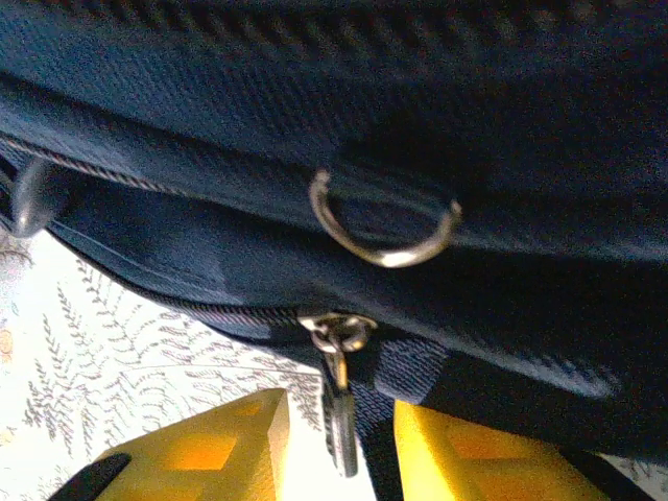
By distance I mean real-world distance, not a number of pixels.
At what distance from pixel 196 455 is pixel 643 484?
8.3 centimetres

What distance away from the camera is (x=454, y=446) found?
6.9 cm

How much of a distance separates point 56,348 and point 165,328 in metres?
0.068

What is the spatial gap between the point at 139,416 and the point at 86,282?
0.182ft

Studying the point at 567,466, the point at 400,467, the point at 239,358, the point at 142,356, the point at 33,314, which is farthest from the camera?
the point at 33,314

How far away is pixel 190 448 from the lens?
7.1cm

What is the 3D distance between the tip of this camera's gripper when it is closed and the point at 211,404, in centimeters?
5.5

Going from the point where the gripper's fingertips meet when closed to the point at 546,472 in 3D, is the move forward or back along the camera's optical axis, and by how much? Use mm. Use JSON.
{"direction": "back", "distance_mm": 36}

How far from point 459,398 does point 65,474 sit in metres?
0.176

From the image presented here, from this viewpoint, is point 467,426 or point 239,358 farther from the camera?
point 239,358

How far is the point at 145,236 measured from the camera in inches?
3.48

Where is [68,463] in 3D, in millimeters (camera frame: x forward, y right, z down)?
(165, -110, 88)

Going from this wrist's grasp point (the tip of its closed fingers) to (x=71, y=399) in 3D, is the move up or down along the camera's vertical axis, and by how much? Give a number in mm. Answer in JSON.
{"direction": "down", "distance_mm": 25}

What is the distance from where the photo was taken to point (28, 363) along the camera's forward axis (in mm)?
178

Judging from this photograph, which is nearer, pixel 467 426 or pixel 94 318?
pixel 467 426

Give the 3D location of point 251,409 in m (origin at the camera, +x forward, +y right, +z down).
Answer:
(0.080, -0.017, 0.031)

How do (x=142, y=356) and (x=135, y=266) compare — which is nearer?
(x=135, y=266)

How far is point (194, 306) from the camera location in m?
0.087

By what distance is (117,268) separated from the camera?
0.314ft

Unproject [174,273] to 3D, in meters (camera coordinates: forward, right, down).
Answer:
(0.085, -0.034, 0.005)

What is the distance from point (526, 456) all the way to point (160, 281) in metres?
0.077

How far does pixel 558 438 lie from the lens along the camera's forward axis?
0.203ft

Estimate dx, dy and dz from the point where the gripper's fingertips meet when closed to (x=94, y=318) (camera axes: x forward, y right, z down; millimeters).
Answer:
(62, -94, -9)

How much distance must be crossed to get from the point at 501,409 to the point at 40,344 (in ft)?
0.616

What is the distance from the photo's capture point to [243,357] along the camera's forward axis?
0.121m

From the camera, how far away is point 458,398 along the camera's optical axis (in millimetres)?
72

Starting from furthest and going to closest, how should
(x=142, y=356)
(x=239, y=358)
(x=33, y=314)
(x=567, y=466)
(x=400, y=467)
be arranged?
(x=33, y=314) → (x=142, y=356) → (x=239, y=358) → (x=400, y=467) → (x=567, y=466)
